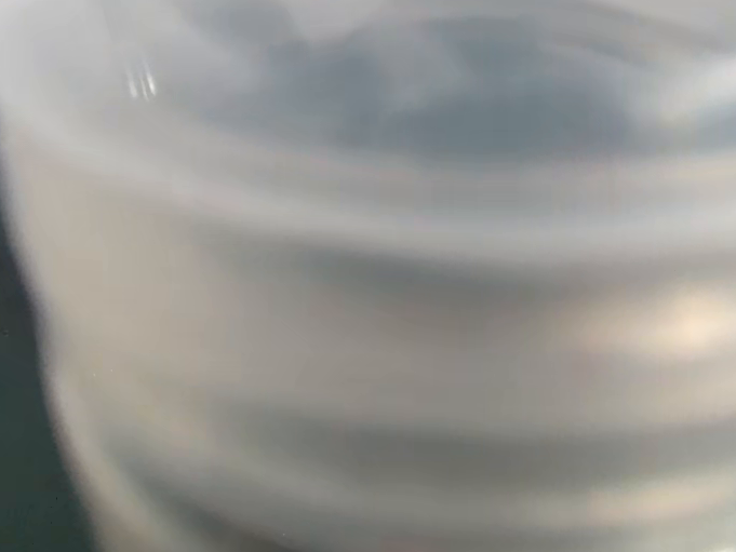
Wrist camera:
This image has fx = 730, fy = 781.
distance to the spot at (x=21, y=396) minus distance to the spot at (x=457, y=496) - 19cm
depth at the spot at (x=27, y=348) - 38cm
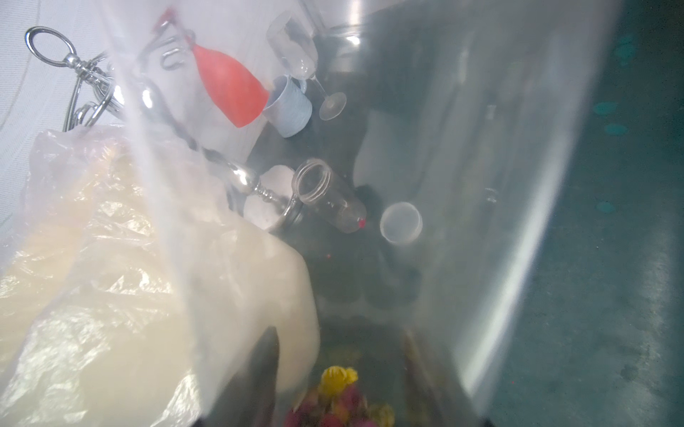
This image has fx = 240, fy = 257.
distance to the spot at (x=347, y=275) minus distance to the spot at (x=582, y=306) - 13cm
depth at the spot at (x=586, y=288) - 21cm
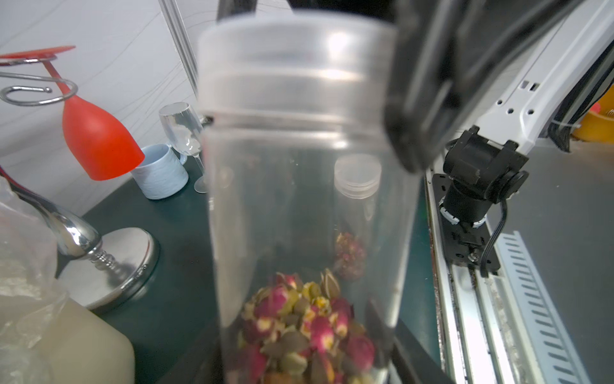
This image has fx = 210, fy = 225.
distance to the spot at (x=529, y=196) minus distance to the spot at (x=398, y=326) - 34cm
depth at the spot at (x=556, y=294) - 29cm
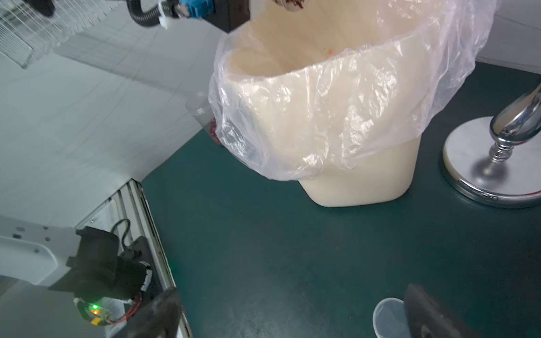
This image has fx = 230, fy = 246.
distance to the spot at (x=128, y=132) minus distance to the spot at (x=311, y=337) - 32cm
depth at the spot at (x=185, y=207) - 55cm
